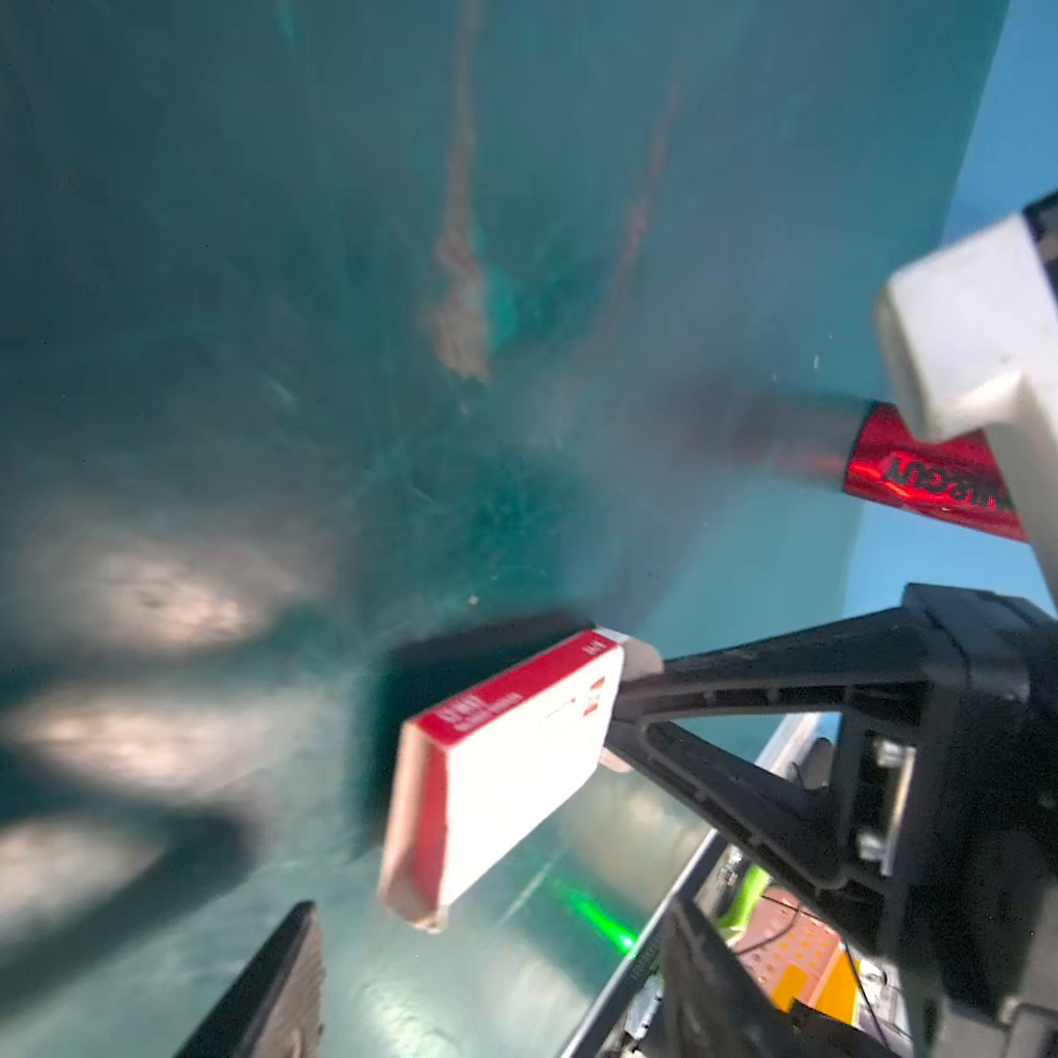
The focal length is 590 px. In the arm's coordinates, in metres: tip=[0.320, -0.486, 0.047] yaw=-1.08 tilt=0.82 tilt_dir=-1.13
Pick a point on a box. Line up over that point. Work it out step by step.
Box: pixel (501, 751)
Spot straight below the gripper: (356, 807)
Offset right in the picture ≈ 0.025 m
Offset up in the picture ≈ 0.006 m
Picture right, in the arm's axes = (cos(yaw), sin(yaw)) = (cos(-1.08), sin(-1.08)) = (0.471, -0.882)
Picture up, in the arm's axes = (-sin(yaw), cos(yaw)) = (0.882, 0.471)
Move = offset right × picture right + offset up × picture up = 0.025 × (0.471, -0.882) + 0.006 × (0.882, 0.471) = (0.017, -0.019) m
New position = tip + move = (0.320, -0.486) + (0.017, -0.019) = (0.337, -0.505) m
Distance to move = √(0.017² + (-0.019)²) = 0.025 m
Already lined up (within 0.02 m)? 0.025 ≥ 0.02, so no
